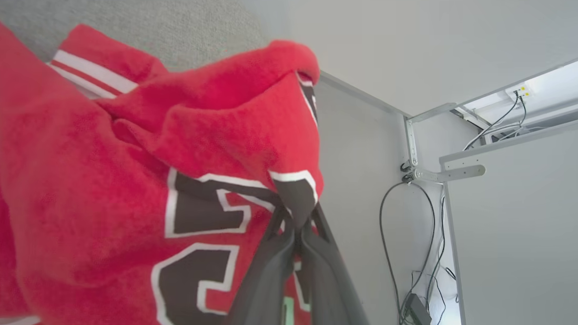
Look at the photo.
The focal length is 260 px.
**How long would a straight line from the point at (250, 32) to the point at (167, 39) be in cm? No need to be exact.**
Around 12 cm.

**Camera-to-point at (218, 41) range in cm? No need to be exact.**
Around 28 cm.

**Distance from the point at (209, 15) to the point at (218, 41) in cm? No need to be exact.**
Around 3 cm.

**How far do you reckon the point at (201, 41) is from the point at (125, 20) in cm? No need to be exact.**
Around 7 cm.

